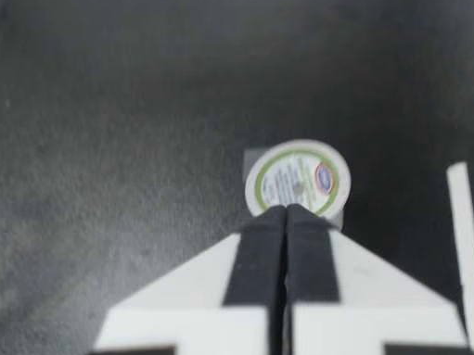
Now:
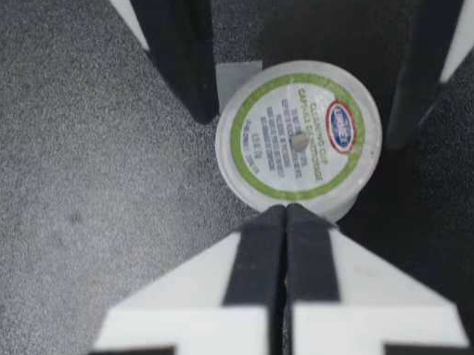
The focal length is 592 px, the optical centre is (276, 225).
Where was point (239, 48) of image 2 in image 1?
[260, 140]
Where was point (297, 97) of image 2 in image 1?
[297, 163]
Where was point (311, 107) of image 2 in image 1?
[305, 168]
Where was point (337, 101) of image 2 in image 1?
[322, 163]
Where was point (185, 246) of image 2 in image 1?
hidden
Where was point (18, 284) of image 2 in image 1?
[104, 298]
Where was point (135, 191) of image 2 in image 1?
[188, 234]
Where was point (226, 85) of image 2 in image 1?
[251, 164]
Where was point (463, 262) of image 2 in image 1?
[412, 271]
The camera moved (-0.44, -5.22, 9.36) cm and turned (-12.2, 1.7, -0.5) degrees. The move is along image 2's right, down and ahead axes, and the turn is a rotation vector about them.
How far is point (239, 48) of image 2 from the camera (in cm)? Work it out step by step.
In image 1: (260, 140)
Lens distortion: small
Without the rotation = (260, 140) rotated by (12.2, -1.7, 0.5) degrees = (242, 5)
Parallax in y = 5 - 48 = -43 px
Pixels from centre = 5 - 225 = -220 px
Depth = (focal length × move down - pixels from centre × move ahead) / parallax = (592 × (-5.22) - (-220) × 9.36) / (-43) = (-3090.24 - (-2059.2)) / (-43) = -1031.04 / (-43) = 24.0 cm
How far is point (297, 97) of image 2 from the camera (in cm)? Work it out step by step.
In image 1: (297, 163)
Lens distortion: small
Without the rotation = (297, 163) rotated by (12.2, -1.7, 0.5) degrees = (281, 31)
Parallax in y = 31 - 97 = -66 px
Pixels from centre = 31 - 225 = -194 px
Depth = (focal length × move down - pixels from centre × move ahead) / parallax = (592 × (-5.22) - (-194) × 9.36) / (-66) = (-3090.24 - (-1815.84)) / (-66) = -1274.4 / (-66) = 19.3 cm
